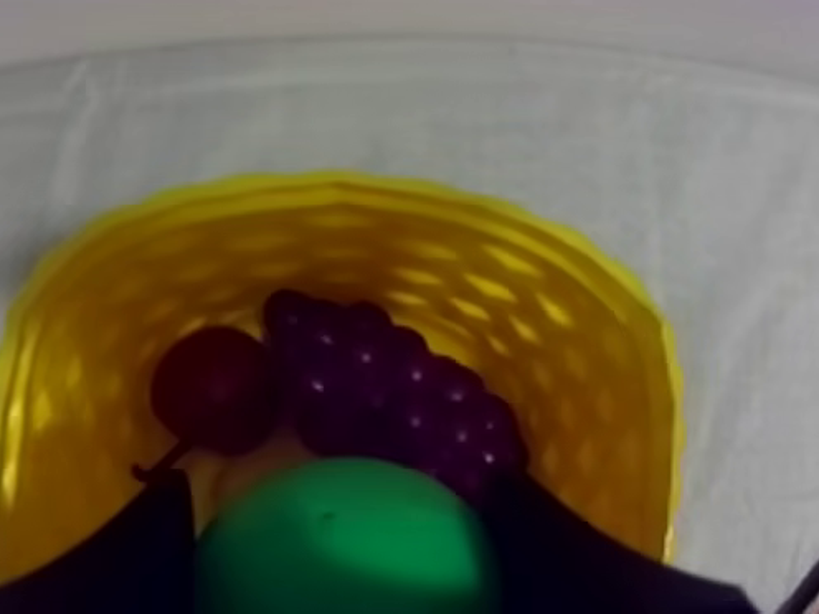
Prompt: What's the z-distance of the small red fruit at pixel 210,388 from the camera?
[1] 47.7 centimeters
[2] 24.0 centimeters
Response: [2]

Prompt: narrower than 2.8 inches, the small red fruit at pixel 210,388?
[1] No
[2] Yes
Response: [2]

